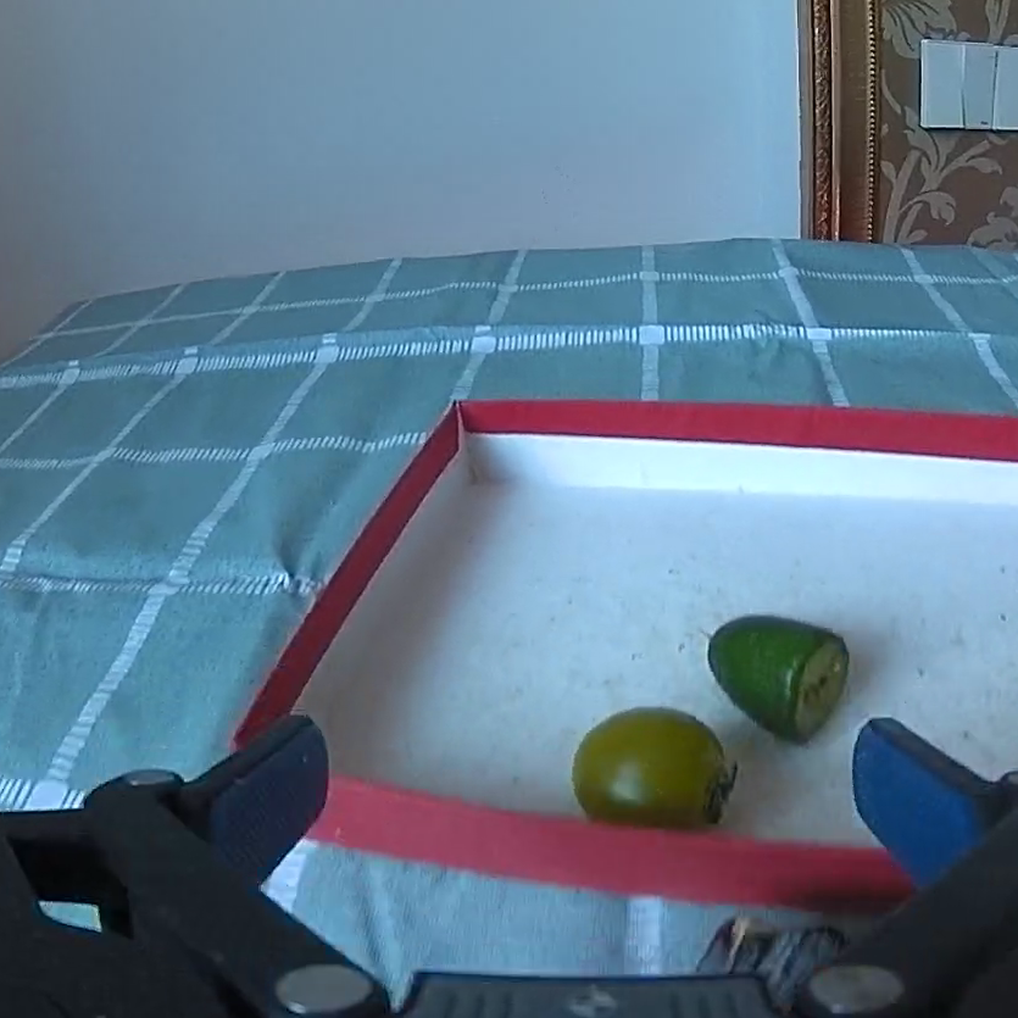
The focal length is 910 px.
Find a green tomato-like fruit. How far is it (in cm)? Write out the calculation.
Location: (649, 767)
Opposite edges: (574, 760), (735, 773)
Apparent span = sqrt((735 - 574)^2 + (773 - 760)^2) = 162 px
Real span: about 3.7 cm
Distance from the camera = focal length * real span / apparent span = 910 * 3.7 / 162 = 20.8 cm
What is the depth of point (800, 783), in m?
0.225
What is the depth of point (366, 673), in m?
0.264
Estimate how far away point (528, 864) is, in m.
0.198
